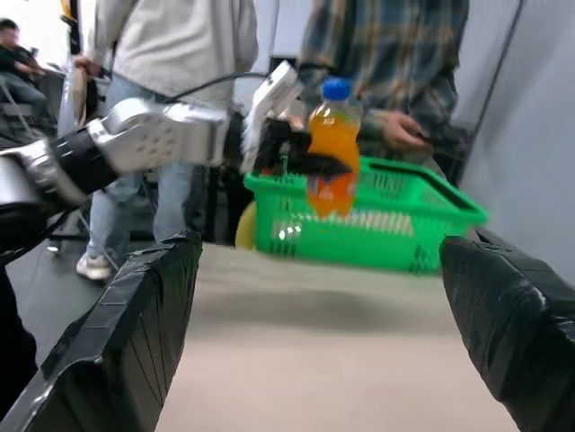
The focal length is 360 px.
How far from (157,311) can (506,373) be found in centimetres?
7.1

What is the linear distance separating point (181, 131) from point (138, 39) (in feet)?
3.007

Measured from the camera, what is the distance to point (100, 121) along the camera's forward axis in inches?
13.63

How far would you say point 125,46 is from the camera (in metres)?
1.087

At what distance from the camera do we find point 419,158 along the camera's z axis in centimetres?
90.3

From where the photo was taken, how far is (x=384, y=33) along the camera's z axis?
886 mm

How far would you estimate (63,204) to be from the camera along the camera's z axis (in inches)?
13.14

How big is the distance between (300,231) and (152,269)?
531 mm

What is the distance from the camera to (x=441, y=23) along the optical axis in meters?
0.881

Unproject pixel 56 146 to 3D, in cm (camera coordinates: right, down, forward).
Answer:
(-21.8, -6.8, 33.2)

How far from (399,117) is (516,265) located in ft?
2.879

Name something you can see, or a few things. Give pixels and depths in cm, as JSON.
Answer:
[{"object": "green basket", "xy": [395, 221], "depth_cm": 58.5}, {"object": "orange-drink bottle", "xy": [332, 148], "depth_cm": 40.5}]

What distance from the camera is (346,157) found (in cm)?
41.2

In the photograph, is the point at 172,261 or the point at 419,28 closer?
the point at 172,261

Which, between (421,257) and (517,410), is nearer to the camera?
(517,410)

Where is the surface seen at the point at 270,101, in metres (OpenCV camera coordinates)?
(-0.015, -0.125, 0.378)

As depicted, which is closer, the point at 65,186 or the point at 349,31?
the point at 65,186

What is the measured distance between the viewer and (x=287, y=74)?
373 millimetres
